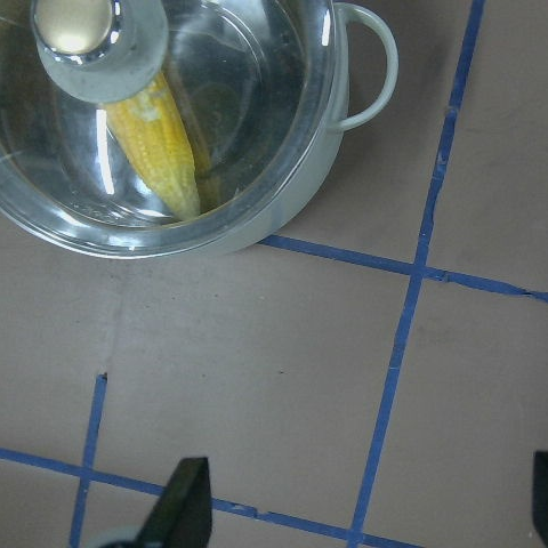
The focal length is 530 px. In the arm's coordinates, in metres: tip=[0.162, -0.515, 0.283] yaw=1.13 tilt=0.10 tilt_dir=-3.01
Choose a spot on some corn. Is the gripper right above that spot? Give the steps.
Corn: pixel (145, 122)
Going straight down, the gripper lands at: (363, 333)
Gap right in the picture ≈ -0.140 m
Gap up in the picture ≈ 0.154 m
Picture right, in the arm's axes = (cos(yaw), sin(yaw)) = (cos(1.13), sin(1.13)) = (0.427, 0.904)
Picture up, in the arm's axes = (-sin(yaw), cos(yaw)) = (-0.904, 0.427)
Move = gap right × picture right + gap up × picture up = -0.140 × (0.427, 0.904) + 0.154 × (-0.904, 0.427) = (-0.199, -0.061) m
Target = tip + move = (0.162, -0.515) + (-0.199, -0.061) = (-0.037, -0.576) m
Distance to move = √((-0.199)² + (-0.061)²) = 0.208 m
Lined up (within 0.02 m)? 0.208 ≥ 0.02, so no
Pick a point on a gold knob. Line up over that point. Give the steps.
Gold knob: pixel (73, 27)
Going straight down, the gripper lands at: (363, 333)
Gap right in the picture ≈ -0.131 m
Gap up in the picture ≈ 0.170 m
Picture right, in the arm's axes = (cos(yaw), sin(yaw)) = (cos(1.13), sin(1.13)) = (0.427, 0.904)
Picture up, in the arm's axes = (-sin(yaw), cos(yaw)) = (-0.904, 0.427)
Move = gap right × picture right + gap up × picture up = -0.131 × (0.427, 0.904) + 0.170 × (-0.904, 0.427) = (-0.210, -0.046) m
Target = tip + move = (0.162, -0.515) + (-0.210, -0.046) = (-0.048, -0.561) m
Distance to move = √((-0.210)² + (-0.046)²) = 0.215 m
Lined up already (within 0.02 m)? 0.215 ≥ 0.02, so no
